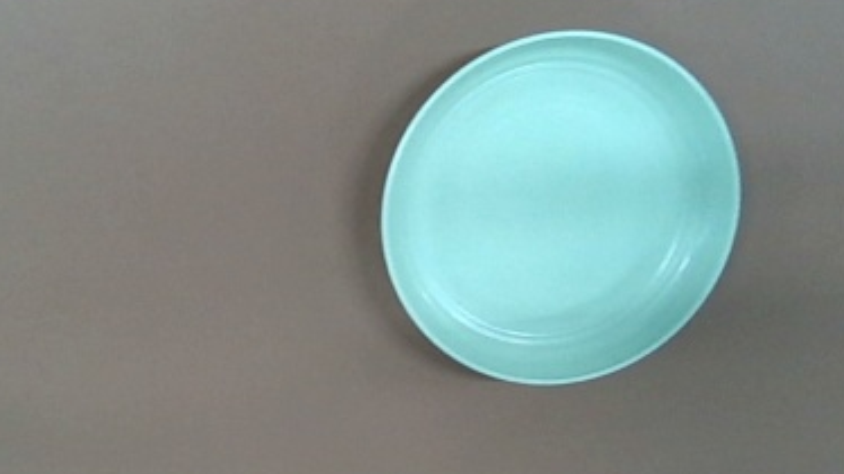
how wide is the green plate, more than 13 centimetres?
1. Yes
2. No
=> 1. Yes
